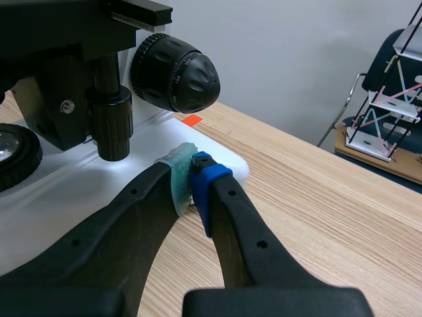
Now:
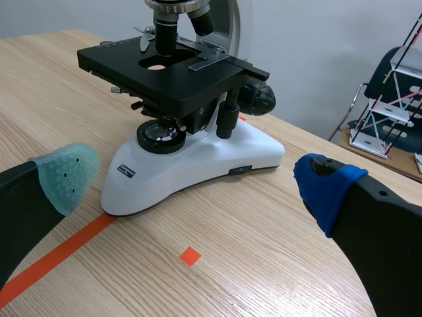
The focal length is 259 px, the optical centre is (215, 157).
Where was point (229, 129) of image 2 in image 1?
[118, 141]
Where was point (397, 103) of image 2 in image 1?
[402, 96]
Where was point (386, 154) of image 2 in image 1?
[389, 157]
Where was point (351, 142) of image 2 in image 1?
[348, 143]
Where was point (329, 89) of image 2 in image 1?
[320, 82]
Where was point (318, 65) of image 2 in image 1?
[308, 53]
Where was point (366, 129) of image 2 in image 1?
[365, 127]
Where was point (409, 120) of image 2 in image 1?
[417, 116]
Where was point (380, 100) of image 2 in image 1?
[382, 92]
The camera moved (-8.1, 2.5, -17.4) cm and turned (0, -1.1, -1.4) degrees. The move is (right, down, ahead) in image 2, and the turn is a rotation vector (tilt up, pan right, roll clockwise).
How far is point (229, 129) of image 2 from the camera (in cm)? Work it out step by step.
Match in image 1: (118, 141)
Lens distortion: small
With the camera's turn undone = (118, 141) rotated by (0, 1.1, 1.4) degrees = (124, 139)
Parallax in x = 124 - 229 = -105 px
Pixels from centre = 124 - 215 = -91 px
Depth = (focal length * move right - pixels from centre * move ahead) / parallax = (259 * (-8.1) - (-91) * (-17.4)) / (-105) = (-2097.9 - 1583.4) / (-105) = -3681.3 / (-105) = 35.1 cm
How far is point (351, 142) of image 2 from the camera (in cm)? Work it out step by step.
Match in image 1: (348, 143)
Lens distortion: small
With the camera's turn undone = (348, 143) rotated by (0, 1.1, 1.4) degrees = (355, 146)
Parallax in x = 355 - 351 = 4 px, too small to triangulate
Estimated depth ~ 106.3 cm
